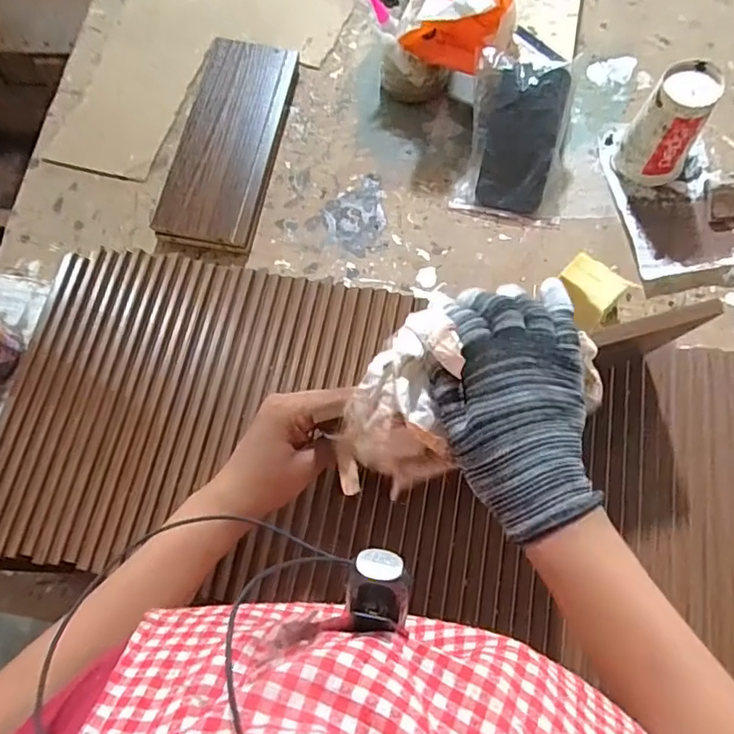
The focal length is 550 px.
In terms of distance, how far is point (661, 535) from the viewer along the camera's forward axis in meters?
0.45

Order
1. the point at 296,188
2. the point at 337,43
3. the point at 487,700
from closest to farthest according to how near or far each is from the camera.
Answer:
the point at 487,700 < the point at 296,188 < the point at 337,43

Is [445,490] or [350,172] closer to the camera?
[445,490]

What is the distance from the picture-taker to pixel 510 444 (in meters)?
0.33

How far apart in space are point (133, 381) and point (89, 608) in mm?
209

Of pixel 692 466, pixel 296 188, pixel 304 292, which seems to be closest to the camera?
pixel 692 466

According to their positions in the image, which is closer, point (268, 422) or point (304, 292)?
point (268, 422)

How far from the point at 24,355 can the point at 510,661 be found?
503mm

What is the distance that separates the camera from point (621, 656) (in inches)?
11.74

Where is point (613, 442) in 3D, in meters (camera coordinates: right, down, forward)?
(0.212, 0.065, 0.475)

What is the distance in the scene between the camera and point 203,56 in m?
0.77

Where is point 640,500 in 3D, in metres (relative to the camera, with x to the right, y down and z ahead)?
(0.226, 0.111, 0.458)

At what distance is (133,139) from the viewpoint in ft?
2.41

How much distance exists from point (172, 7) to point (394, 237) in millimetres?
501

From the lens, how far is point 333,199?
0.71m

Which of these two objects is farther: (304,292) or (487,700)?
(304,292)

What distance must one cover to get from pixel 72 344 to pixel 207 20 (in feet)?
1.85

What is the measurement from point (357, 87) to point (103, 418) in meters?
0.56

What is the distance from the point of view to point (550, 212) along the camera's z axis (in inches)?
27.00

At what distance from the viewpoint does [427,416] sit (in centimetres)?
36.4

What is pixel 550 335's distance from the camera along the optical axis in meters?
0.36

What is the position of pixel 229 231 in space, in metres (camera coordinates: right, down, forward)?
(-0.168, -0.166, 0.676)

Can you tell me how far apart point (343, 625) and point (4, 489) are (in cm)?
39.0
